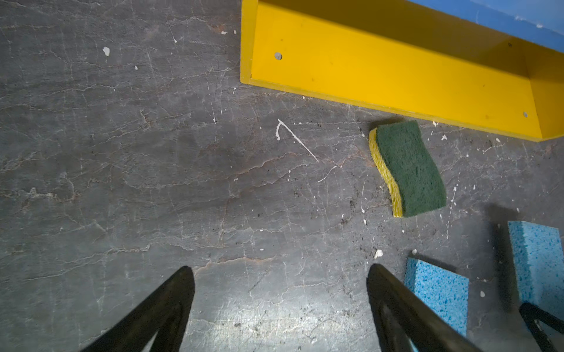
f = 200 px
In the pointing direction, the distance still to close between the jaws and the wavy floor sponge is 15.7 centimetres.
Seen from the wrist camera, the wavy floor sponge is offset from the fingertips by 15.9 centimetres to the right.
